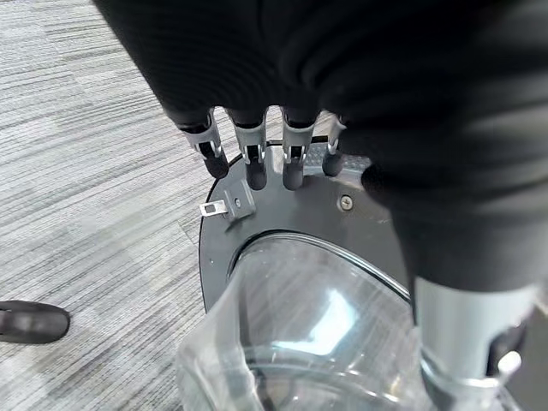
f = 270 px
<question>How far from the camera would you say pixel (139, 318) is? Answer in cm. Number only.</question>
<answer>50.2</answer>
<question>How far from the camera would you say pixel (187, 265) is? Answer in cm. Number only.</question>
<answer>57.3</answer>
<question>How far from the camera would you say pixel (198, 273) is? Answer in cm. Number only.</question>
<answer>57.8</answer>
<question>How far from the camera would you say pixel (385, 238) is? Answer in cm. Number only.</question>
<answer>14.1</answer>
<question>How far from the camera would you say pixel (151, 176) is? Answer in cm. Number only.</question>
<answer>59.2</answer>
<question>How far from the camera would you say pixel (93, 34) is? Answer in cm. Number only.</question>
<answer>62.3</answer>
